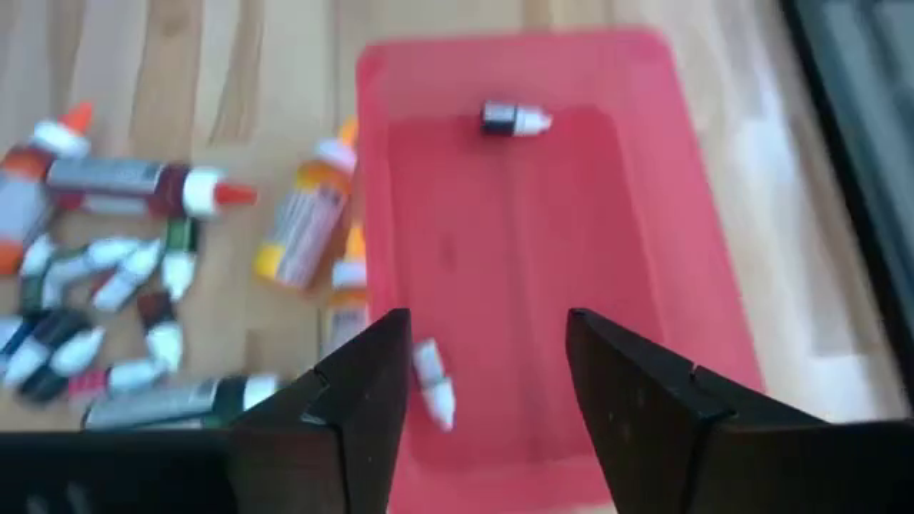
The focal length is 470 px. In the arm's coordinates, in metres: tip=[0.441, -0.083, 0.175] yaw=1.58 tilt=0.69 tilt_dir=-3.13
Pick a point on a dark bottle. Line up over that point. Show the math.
Dark bottle: pixel (513, 117)
Spot straight below the gripper: (472, 384)
Error right in the image: about 0.029 m
Error up in the image: about 0.170 m
Image right, in the arm's axes = (cos(yaw), sin(yaw)) = (cos(1.58), sin(1.58)) = (-0.009, 1.000)
Image up, in the arm's axes = (-sin(yaw), cos(yaw)) = (-1.000, -0.009)
Move = error right * image right + error up * image up = 0.029 * (-0.009, 1.000) + 0.170 * (-1.000, -0.009) = (-0.170, 0.027) m
Goal = tip + move = (0.441, -0.083) + (-0.170, 0.027) = (0.271, -0.056) m
Length of the move = sqrt((-0.170)^2 + 0.027^2) = 0.172 m
Lined up already (within 0.02 m)? 0.172 >= 0.02, so no
